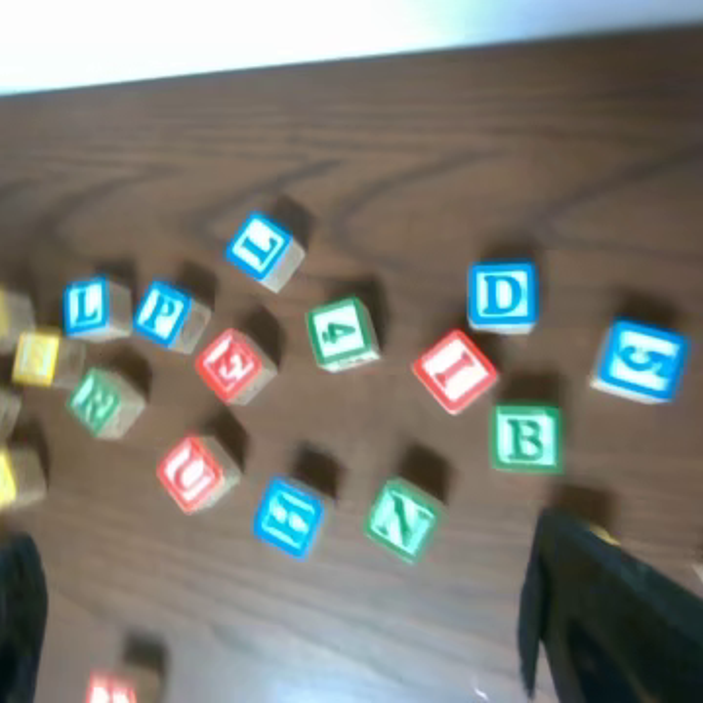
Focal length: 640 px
[request] Vertically in the frame, which direction is the blue cube at column 500, row 280 from the blue block at column 291, row 508: down or up?
1. down
2. up
[reply] 2. up
[request] Is the blue block at column 291, row 508 less wide than 6 centimeters?
1. No
2. Yes
[reply] 2. Yes
[request] Does the blue cube at column 500, row 280 need to be pushed right or left to be horizontally centred in the photo?
1. right
2. left
[reply] 2. left
[request] Horizontally in the photo, is the path from the blue block at column 291, row 508 to the blue cube at column 500, row 280 to the right or to the left?
1. right
2. left
[reply] 1. right
[request] Given a 1 centimeter finger opening, is the green block at column 405, row 514 narrow enough?
1. No
2. Yes
[reply] 1. No
[request] Looking at the picture, would you say the green block at column 405, row 514 is left or right of the blue block at column 291, row 508?
1. left
2. right
[reply] 2. right
[request] Is the blue cube at column 500, row 280 less than 1 centimeter wide?
1. Yes
2. No
[reply] 2. No
